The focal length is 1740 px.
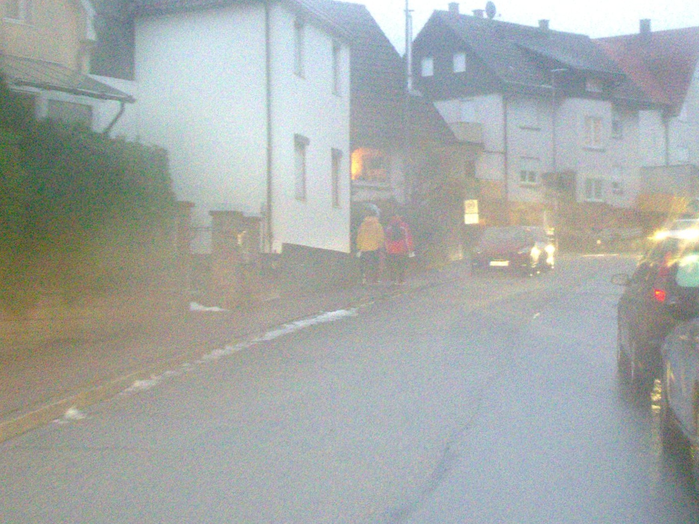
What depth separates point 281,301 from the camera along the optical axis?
31856 mm

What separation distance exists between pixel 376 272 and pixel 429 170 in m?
17.5

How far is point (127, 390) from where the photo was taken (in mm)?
15308

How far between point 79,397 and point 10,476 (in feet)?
11.6

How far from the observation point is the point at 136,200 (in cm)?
2174

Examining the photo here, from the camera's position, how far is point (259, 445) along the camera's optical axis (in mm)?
12108

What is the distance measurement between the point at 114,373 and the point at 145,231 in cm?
587

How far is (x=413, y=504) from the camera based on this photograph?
983 cm

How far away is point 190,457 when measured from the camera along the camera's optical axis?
1131cm

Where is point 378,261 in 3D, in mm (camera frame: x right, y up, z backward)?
(671, 6, -39756)

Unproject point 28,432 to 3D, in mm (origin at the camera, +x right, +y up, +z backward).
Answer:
(-2275, -1200, -12256)

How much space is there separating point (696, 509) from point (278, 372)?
8886mm

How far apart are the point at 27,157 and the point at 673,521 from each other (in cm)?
1027

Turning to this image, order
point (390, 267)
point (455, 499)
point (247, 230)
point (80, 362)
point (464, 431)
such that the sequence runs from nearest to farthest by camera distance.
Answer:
point (455, 499), point (464, 431), point (80, 362), point (247, 230), point (390, 267)

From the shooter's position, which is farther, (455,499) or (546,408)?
(546,408)

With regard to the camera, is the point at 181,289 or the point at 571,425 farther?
the point at 181,289

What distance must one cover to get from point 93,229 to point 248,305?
990 cm

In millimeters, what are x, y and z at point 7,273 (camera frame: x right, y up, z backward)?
(-3423, -121, -17315)

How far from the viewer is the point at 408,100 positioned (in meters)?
56.9

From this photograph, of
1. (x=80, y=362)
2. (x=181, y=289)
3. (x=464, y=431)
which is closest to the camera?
(x=464, y=431)

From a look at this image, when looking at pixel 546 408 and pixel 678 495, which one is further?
pixel 546 408

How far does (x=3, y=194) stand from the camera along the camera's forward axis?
1542cm

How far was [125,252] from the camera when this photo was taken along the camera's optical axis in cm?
2117
